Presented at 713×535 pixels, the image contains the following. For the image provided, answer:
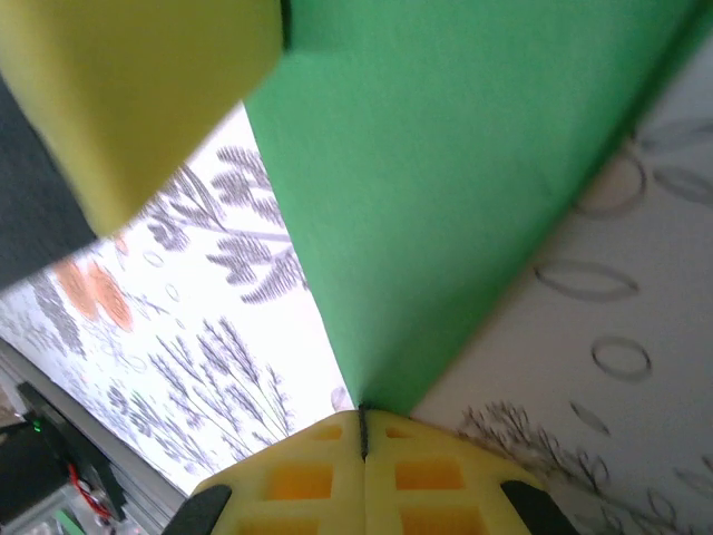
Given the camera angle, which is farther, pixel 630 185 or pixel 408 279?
pixel 408 279

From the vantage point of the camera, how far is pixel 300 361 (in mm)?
101

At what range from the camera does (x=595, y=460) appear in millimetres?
63

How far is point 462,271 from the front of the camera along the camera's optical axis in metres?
0.06

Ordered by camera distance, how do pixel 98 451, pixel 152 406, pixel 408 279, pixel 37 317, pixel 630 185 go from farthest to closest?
pixel 98 451 → pixel 37 317 → pixel 152 406 → pixel 408 279 → pixel 630 185

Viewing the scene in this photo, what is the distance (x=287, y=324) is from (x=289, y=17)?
0.06 meters

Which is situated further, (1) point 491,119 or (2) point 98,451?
(2) point 98,451

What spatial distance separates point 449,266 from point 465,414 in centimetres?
2.9

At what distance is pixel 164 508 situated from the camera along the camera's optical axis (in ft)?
0.87

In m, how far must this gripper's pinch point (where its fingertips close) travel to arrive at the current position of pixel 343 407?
0.008

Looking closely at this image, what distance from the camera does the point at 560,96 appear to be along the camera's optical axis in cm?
4.6

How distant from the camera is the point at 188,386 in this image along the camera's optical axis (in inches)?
6.08

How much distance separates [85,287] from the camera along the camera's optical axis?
18.5cm

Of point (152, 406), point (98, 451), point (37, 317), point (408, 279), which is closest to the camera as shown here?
point (408, 279)

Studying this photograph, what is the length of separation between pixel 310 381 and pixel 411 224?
5.4cm

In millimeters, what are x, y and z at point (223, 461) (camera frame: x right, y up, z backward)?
(-51, -73, -163)

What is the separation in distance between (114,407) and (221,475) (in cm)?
21.6

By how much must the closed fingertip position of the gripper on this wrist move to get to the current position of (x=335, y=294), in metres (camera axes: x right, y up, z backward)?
(-0.006, 0.030, 0.010)

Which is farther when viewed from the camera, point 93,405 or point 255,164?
point 93,405

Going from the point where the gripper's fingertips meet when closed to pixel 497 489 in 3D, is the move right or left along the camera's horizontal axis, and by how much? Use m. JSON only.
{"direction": "right", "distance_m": 0.018}

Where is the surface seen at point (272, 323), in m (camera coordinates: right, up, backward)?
(-0.021, -0.013, -0.103)

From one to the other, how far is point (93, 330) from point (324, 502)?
190 millimetres

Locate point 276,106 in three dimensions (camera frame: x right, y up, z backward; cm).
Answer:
(-1.4, 2.7, -7.2)

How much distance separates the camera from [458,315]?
0.07 m

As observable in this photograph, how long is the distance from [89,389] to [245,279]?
226mm

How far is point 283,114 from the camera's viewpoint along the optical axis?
7.2 cm

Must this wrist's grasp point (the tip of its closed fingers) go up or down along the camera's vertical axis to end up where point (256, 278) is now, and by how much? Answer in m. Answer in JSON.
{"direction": "up", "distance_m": 0.033}
